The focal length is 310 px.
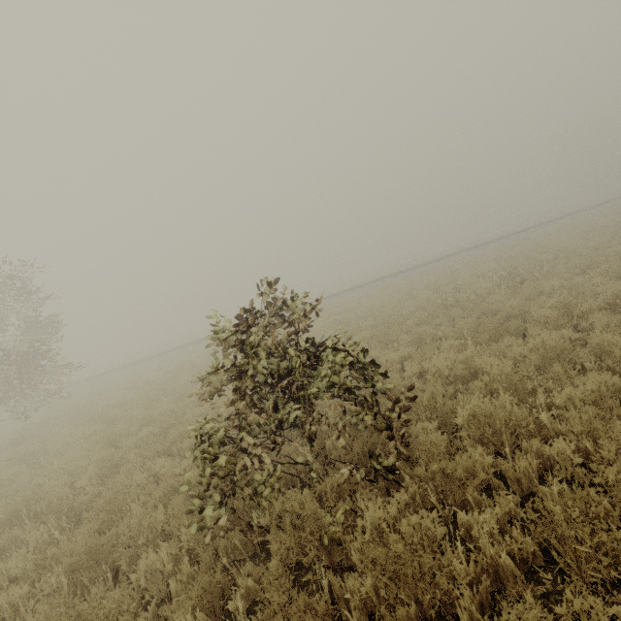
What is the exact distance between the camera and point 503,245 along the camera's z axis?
88.7 ft

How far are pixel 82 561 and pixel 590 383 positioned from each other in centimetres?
702

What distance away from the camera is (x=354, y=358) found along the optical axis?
3.76 metres

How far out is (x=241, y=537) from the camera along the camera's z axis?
12.8 feet

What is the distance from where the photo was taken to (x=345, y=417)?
5.64m

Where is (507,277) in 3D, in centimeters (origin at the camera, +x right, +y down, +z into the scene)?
(890, -151, 1399)

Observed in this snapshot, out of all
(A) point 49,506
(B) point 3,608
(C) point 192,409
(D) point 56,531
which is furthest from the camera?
(C) point 192,409

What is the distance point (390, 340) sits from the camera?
9.84 metres

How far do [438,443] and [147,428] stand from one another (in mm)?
7885

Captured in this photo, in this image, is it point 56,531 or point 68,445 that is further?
point 68,445

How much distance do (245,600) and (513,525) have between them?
2.88 metres

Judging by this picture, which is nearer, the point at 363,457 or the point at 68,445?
the point at 363,457

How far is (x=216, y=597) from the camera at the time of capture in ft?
10.4

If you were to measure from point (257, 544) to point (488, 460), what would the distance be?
9.83 feet

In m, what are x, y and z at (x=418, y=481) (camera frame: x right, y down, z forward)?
(1.31, 2.08, 3.77)

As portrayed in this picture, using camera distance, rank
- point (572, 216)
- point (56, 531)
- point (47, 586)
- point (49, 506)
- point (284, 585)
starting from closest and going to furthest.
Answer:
point (284, 585)
point (47, 586)
point (56, 531)
point (49, 506)
point (572, 216)

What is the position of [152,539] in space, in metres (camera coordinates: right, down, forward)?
(-2.31, 3.37, 4.55)

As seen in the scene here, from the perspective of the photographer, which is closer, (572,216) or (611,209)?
(611,209)

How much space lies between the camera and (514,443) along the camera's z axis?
4.18 meters

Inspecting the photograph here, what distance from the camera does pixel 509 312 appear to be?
26.9ft

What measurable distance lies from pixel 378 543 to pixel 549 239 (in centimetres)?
2500

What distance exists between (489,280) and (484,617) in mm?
14277
